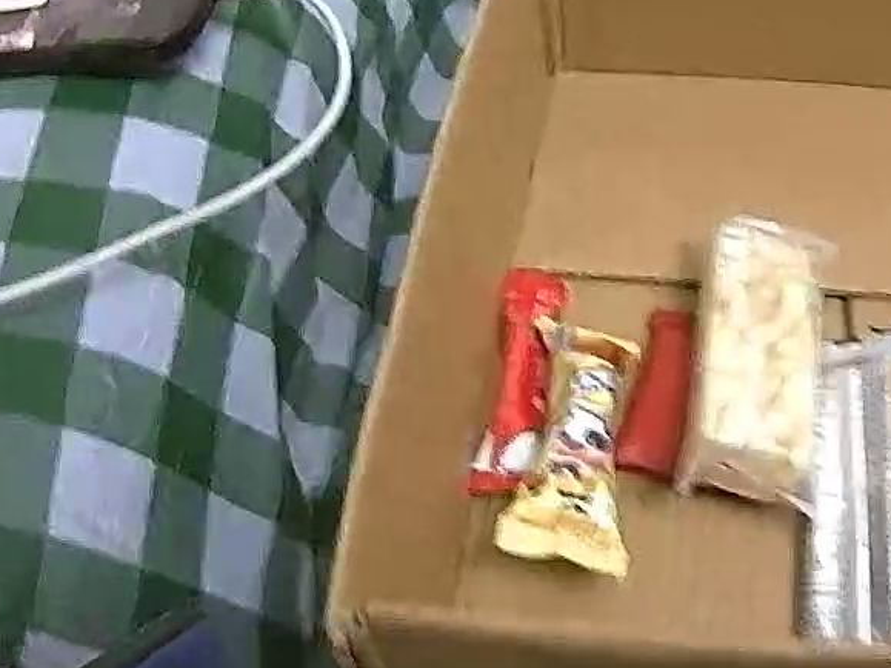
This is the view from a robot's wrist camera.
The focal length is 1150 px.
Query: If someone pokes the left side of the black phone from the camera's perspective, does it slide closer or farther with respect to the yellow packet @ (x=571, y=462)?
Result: Closer
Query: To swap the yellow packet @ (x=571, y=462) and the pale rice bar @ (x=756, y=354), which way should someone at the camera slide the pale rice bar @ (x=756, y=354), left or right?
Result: Left
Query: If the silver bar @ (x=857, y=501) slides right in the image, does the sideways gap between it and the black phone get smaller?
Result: No
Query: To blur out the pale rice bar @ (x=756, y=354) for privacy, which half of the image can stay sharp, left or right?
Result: Left
